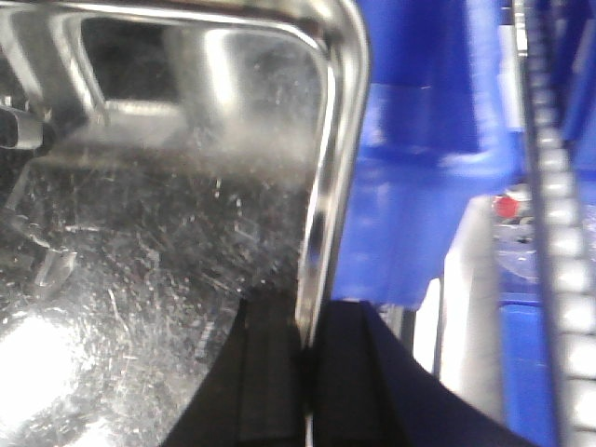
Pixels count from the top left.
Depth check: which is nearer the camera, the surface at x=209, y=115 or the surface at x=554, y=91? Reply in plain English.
The surface at x=209, y=115 is closest.
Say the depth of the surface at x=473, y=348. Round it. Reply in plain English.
Close to 35 centimeters.
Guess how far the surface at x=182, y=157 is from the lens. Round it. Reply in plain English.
16 centimeters.
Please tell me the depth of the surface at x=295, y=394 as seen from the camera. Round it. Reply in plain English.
8 centimeters, roughly.
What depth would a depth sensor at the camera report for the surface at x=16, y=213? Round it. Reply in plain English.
It's 17 centimeters away.
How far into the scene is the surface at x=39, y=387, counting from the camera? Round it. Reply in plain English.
That's 16 centimeters.
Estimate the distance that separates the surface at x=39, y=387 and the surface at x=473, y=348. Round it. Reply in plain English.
About 29 centimeters apart.
